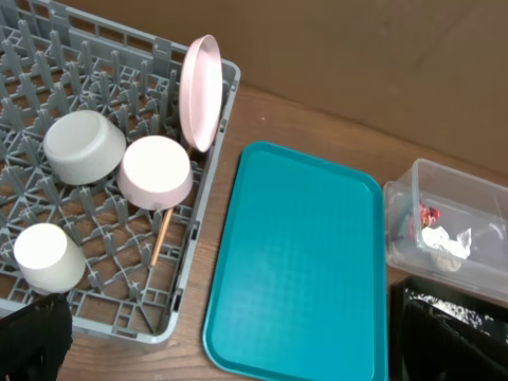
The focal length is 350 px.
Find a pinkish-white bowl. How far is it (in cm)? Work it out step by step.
Location: (155, 171)
Edge pixels: (155, 135), (155, 210)
Span in the image = 210 − 135 = 75 px
Physical span ≈ 11.3 cm
Distance = focal length × physical span ÷ span in the image = 350 × 11.3 ÷ 75 = 52.7 cm
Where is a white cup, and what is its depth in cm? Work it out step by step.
Location: (49, 257)
Edge pixels: (26, 281), (70, 237)
Span in the image = √((70 − 26)² + (281 − 237)²) = 62 px
Physical span ≈ 7.0 cm
Distance = focal length × physical span ÷ span in the image = 350 × 7.0 ÷ 62 = 39.5 cm
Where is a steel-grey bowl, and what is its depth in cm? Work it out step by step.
Location: (84, 149)
Edge pixels: (56, 174), (109, 121)
Span in the image = √((109 − 56)² + (174 − 121)²) = 75 px
Physical span ≈ 10.6 cm
Distance = focal length × physical span ÷ span in the image = 350 × 10.6 ÷ 75 = 49.5 cm
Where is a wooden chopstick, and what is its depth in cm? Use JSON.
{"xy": [160, 236], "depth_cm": 52.7}
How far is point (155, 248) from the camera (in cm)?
52.1
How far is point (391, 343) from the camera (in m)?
0.572
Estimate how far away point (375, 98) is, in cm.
72.3
